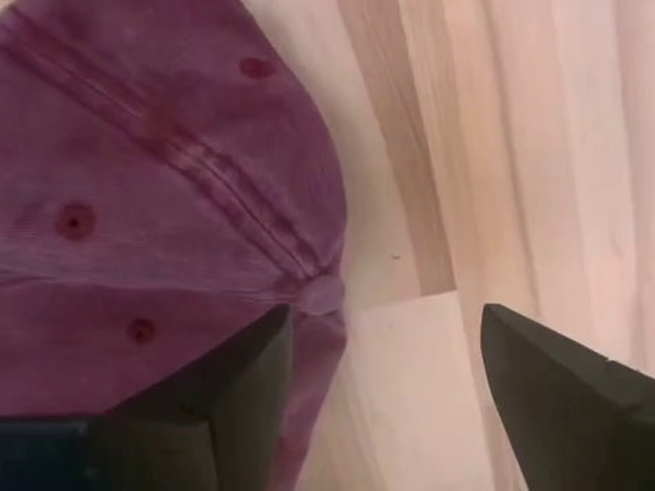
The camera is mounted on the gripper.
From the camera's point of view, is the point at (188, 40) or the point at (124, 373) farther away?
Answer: The point at (124, 373)
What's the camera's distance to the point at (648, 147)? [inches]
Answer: Roughly 5.7 inches
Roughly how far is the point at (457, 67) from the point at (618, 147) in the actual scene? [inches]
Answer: Roughly 2.4 inches
